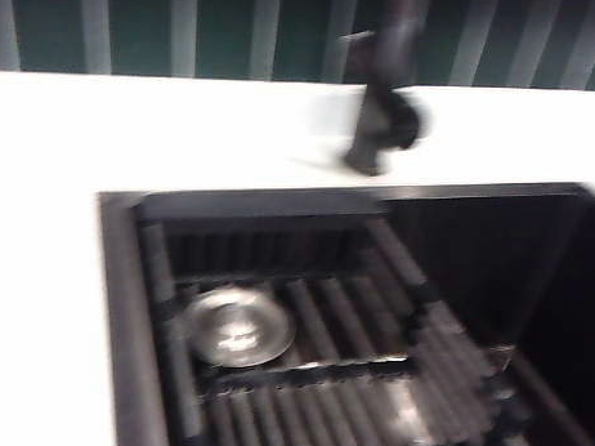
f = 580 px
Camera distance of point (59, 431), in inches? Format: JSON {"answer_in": 10.9}
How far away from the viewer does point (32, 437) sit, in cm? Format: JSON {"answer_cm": 27.2}
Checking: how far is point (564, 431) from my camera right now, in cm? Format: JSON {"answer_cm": 60.4}
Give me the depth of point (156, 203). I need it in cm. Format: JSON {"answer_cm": 46.0}
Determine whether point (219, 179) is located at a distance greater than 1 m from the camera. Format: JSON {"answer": false}
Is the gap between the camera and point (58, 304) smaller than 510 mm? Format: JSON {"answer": true}
